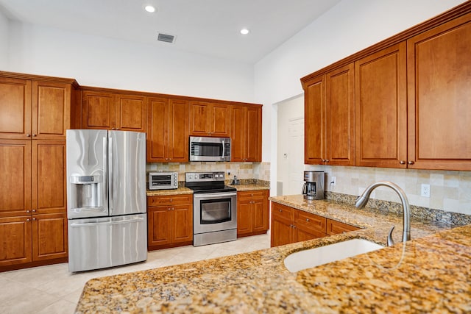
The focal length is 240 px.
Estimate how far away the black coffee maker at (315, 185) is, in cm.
290.8
